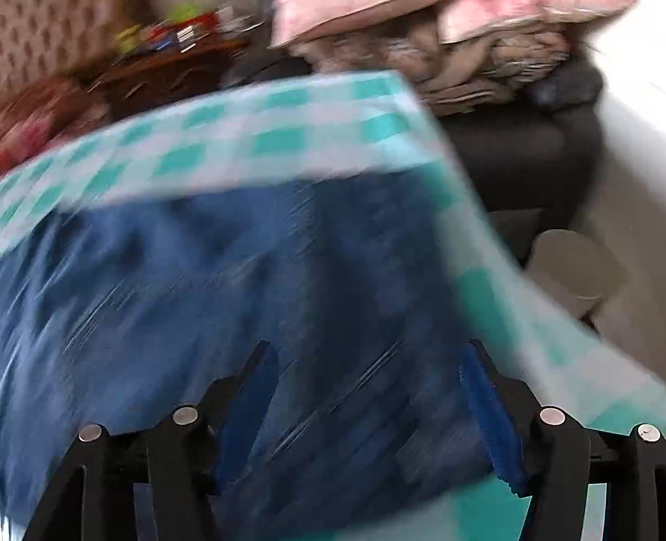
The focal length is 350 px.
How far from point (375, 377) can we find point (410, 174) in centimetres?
13.0

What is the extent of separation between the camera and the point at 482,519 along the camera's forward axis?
117 millimetres

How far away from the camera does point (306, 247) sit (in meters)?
0.192

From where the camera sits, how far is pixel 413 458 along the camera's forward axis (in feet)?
0.423

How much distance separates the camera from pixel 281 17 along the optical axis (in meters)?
0.550

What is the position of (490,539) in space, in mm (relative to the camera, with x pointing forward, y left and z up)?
(110, -66, -123)

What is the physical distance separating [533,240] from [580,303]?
22.4cm

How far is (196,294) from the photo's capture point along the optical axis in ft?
0.636

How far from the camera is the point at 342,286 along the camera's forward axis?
0.178 meters

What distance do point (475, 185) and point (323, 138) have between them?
469 mm

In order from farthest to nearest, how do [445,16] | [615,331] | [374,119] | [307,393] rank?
[615,331], [445,16], [374,119], [307,393]

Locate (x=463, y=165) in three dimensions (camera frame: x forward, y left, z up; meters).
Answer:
(0.646, -0.262, 0.214)

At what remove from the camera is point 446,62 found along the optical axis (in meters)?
0.593

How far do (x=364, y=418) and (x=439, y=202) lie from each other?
6.48 inches

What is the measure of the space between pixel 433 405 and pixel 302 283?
8.9 centimetres

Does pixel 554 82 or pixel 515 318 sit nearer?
pixel 515 318

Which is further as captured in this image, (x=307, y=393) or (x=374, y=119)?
(x=374, y=119)

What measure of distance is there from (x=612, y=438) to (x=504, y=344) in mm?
109

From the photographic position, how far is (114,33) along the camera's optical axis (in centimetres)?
97.3

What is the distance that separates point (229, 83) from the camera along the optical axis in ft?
1.976

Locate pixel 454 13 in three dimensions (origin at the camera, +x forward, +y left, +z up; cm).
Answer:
(52.6, -22.9, 51.8)

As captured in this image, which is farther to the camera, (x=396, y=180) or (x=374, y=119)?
(x=374, y=119)

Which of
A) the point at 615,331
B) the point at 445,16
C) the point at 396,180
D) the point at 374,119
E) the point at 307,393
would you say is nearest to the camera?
the point at 307,393
